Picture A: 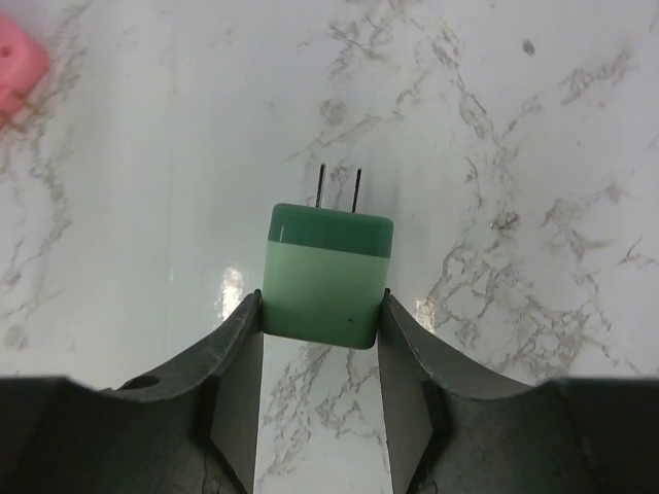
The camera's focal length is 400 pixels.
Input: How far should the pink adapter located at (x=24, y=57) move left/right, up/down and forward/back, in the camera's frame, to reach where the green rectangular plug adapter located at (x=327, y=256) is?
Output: 147 mm right; 95 mm down; 66 mm back
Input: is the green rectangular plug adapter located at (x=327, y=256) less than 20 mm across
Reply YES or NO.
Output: NO
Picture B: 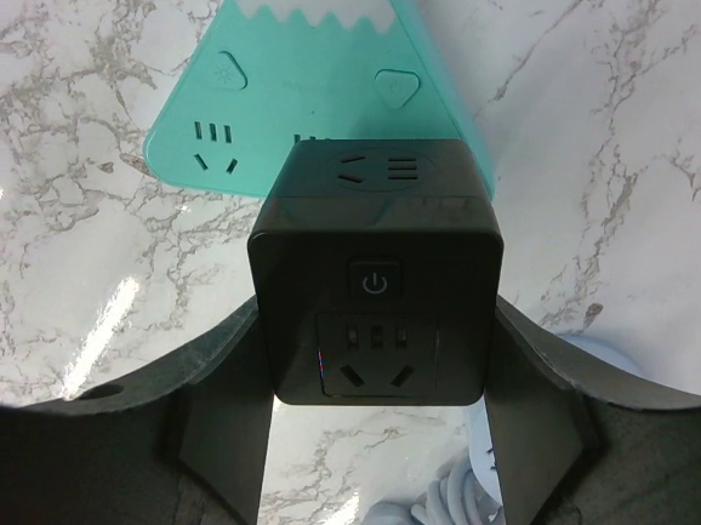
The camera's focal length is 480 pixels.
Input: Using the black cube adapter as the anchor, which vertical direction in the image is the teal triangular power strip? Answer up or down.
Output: Up
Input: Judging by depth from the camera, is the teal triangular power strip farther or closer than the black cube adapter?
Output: Farther
